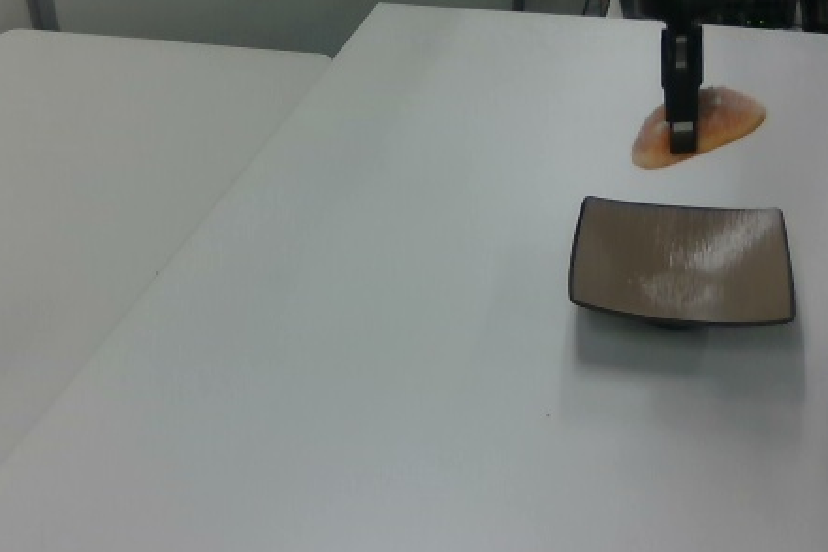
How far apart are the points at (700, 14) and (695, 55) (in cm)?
4.1
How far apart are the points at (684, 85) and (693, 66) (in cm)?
2.2
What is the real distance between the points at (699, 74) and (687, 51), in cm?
3.3
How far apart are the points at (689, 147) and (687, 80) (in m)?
0.082
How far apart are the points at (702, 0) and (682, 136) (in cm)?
12.2
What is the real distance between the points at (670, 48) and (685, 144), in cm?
9.5
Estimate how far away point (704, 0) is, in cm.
96.0
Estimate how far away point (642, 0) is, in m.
0.982
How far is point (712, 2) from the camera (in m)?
0.964
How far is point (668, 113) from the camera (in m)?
1.000
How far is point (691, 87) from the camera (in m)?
0.972
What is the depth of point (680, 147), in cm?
103.1
